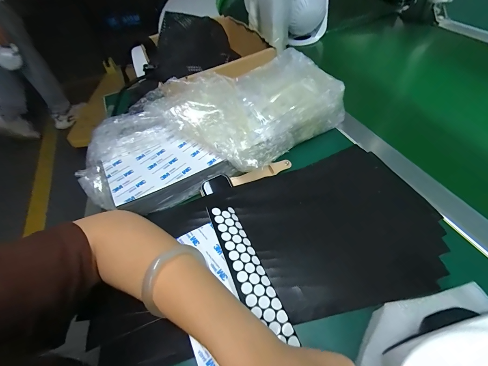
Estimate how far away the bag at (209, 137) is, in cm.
34.9
